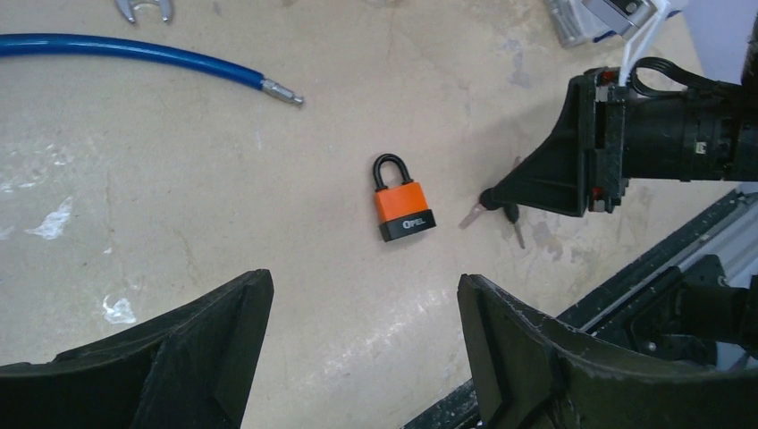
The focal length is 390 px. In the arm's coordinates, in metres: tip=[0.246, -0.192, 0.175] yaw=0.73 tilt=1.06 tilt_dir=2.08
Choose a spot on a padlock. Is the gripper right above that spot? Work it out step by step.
Padlock: pixel (406, 218)
Spot straight below the gripper: (294, 282)
Gap right in the picture ~ 0.084 m
Gap up in the picture ~ 0.052 m
Picture right, in the arm's axes = (cos(yaw), sin(yaw)) = (cos(0.73), sin(0.73)) = (0.745, 0.667)
Picture up, in the arm's axes = (-sin(yaw), cos(yaw)) = (-0.667, 0.745)
Move = gap right * picture right + gap up * picture up = 0.084 * (0.745, 0.667) + 0.052 * (-0.667, 0.745) = (0.028, 0.095) m
Target = tip + move = (0.246, -0.192) + (0.028, 0.095) = (0.274, -0.097) m
Distance to move = sqrt(0.028**2 + 0.095**2) = 0.099 m
Lined up (within 0.02 m)? 0.099 >= 0.02, so no
